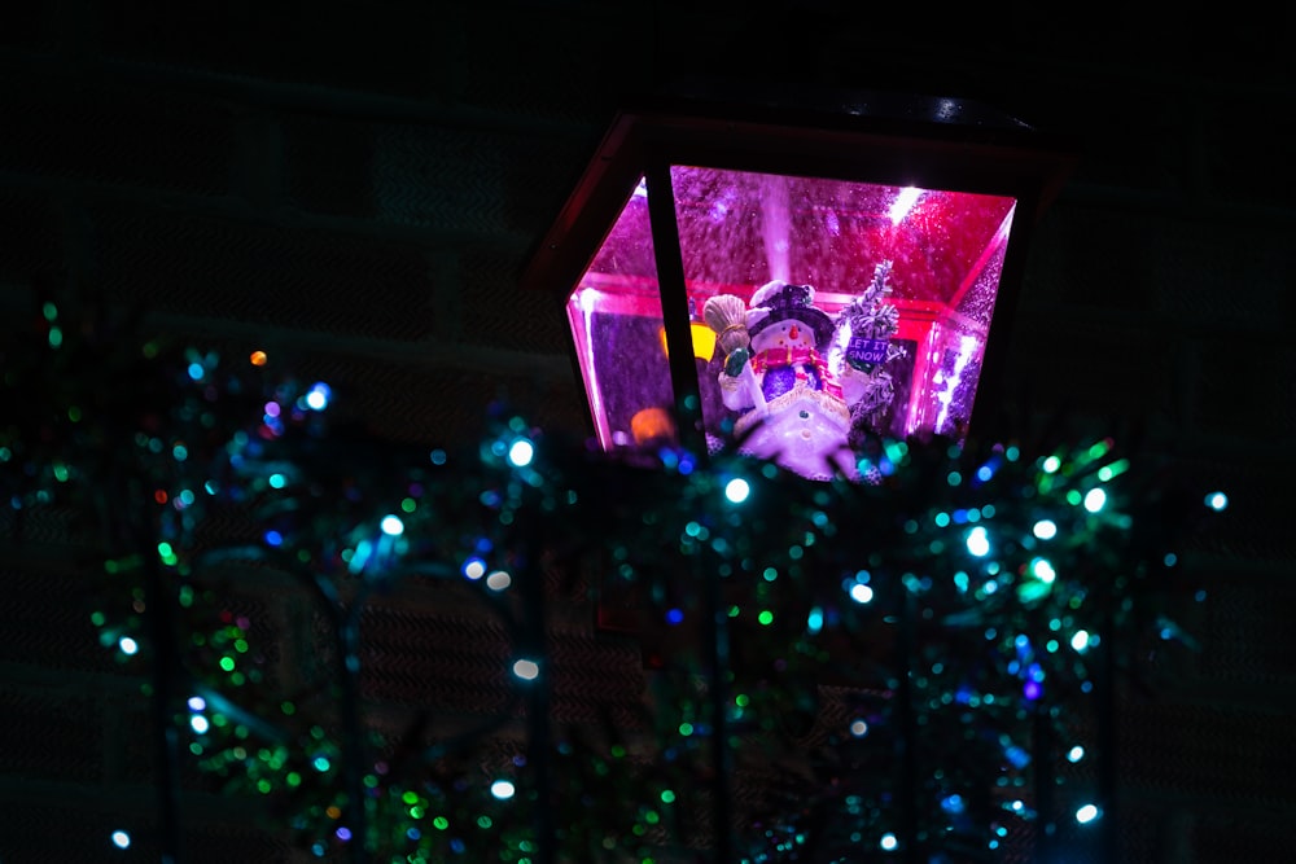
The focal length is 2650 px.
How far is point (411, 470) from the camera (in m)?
0.900
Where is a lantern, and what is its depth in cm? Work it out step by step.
Position in the image: (796, 271)
Edges: (567, 314), (1056, 189)
Size in pixels = √((1056 − 567)² + (314 − 189)²) = 505 px
Real size ≈ 20.6 cm
Depth = focal length × real size / size in pixels = 2650 × 20.6 / 505 = 108.1 cm
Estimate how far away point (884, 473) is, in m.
0.931
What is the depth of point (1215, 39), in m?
1.407
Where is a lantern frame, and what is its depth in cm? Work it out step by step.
Position in the image: (809, 154)
Edges: (544, 236), (1073, 162)
Size in pixels = √((1073 − 544)² + (236 − 162)²) = 534 px
Real size ≈ 21.5 cm
Depth = focal length × real size / size in pixels = 2650 × 21.5 / 534 = 106.7 cm
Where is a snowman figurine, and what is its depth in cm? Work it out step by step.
Position in the image: (784, 378)
Edges: (753, 295), (818, 477)
Size in pixels = √((818 − 753)² + (477 − 295)²) = 193 px
Real size ≈ 7.8 cm
Depth = focal length × real size / size in pixels = 2650 × 7.8 / 193 = 107.1 cm
